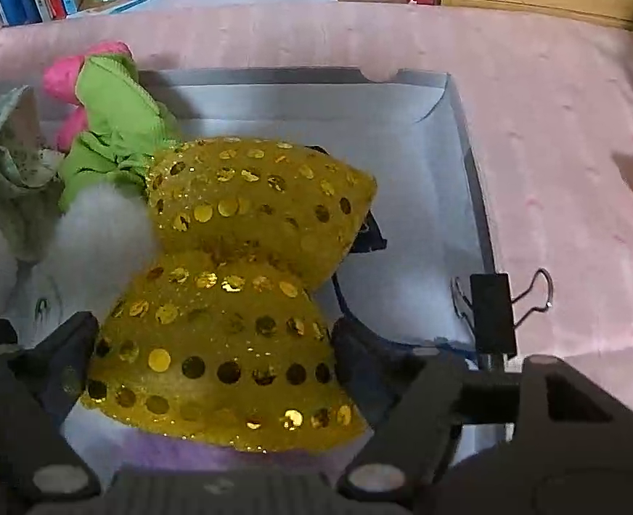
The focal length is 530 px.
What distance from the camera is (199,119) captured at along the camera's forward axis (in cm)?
27.7

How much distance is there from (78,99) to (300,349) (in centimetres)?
17.5

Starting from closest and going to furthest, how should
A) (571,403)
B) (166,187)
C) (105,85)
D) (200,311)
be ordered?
1. (571,403)
2. (200,311)
3. (166,187)
4. (105,85)

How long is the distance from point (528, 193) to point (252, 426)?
196mm

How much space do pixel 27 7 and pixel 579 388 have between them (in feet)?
1.428

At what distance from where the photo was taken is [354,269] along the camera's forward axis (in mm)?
222

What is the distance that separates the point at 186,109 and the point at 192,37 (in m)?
0.093

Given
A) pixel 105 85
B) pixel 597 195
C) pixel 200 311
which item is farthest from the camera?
pixel 597 195

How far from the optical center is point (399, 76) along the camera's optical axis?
0.858ft

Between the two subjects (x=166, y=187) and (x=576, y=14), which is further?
(x=576, y=14)

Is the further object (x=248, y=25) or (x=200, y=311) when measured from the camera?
(x=248, y=25)

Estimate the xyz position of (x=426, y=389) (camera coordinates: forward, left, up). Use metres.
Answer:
(0.087, -0.019, -0.022)

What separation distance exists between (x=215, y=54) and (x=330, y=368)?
0.257m

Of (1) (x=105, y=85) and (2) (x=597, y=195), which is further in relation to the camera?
(2) (x=597, y=195)

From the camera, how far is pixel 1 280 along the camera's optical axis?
0.175 meters

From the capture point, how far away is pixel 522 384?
85mm

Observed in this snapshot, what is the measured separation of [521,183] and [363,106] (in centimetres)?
9.1

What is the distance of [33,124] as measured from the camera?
0.756 ft

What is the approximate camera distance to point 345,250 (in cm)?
17.4

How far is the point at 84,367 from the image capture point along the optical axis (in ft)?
0.385

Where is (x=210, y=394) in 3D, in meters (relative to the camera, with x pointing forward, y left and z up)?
(0.121, 0.023, -0.032)

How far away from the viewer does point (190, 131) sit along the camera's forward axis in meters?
0.274

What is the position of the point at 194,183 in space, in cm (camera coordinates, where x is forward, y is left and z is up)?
(16.4, 3.8, 2.3)
